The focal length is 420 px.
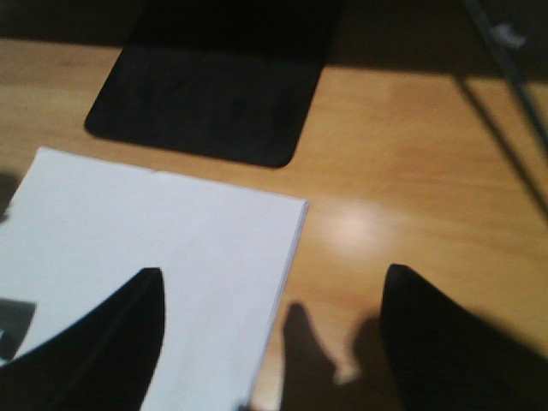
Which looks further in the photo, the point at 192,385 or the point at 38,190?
the point at 38,190

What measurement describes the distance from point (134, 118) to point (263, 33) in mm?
119

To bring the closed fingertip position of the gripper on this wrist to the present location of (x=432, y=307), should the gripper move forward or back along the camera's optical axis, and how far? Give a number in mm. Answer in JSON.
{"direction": "back", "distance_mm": 27}

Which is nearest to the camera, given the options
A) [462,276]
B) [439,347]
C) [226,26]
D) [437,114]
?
[439,347]

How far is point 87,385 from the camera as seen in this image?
0.246ft

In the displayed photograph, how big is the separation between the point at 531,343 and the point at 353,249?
0.302 feet

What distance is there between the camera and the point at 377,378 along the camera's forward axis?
21.1 cm

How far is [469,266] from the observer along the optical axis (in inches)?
9.06

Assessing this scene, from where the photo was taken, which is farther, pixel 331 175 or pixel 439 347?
pixel 331 175

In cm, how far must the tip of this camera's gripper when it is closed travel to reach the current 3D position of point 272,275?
12.3

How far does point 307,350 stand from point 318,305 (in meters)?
0.024

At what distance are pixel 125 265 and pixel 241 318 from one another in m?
0.087

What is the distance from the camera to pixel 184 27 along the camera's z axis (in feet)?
1.175

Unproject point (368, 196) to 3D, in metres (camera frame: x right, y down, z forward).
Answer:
(0.056, 0.003, 0.254)

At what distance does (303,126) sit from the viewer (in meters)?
0.283

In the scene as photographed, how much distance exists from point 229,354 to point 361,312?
7.5 centimetres

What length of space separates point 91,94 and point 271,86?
161 mm

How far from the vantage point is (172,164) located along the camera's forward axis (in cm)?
29.7

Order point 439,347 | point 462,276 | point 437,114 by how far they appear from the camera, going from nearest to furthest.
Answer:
point 439,347 → point 462,276 → point 437,114

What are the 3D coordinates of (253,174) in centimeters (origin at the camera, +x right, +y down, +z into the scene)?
(-1.5, -1.1, 27.2)

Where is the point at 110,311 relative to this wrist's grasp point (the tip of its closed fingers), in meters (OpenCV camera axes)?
(-0.035, -0.004, -0.030)

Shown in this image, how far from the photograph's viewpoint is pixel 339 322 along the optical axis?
225mm

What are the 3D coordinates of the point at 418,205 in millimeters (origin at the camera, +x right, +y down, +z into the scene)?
(83, 9, 248)

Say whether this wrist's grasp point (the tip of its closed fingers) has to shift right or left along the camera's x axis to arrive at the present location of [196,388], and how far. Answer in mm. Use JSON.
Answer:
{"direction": "left", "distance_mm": 42}

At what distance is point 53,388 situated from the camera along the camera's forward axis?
64 mm

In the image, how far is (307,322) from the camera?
0.228 m

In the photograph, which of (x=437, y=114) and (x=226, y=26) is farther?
(x=226, y=26)
